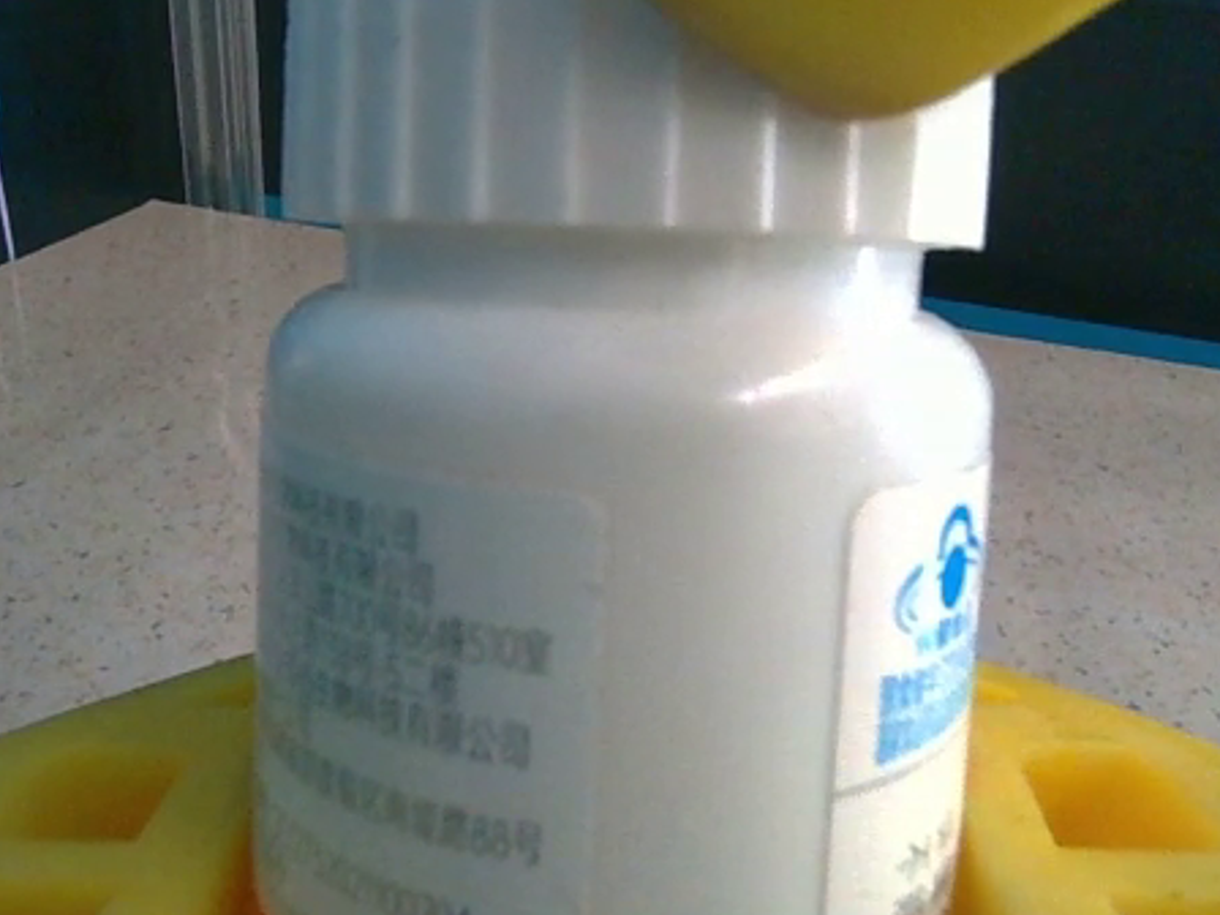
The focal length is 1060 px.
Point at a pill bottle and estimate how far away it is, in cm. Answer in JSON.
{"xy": [616, 586], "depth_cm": 4.7}
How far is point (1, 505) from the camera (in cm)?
36.7
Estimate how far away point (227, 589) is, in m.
0.333
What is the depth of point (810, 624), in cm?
4.9
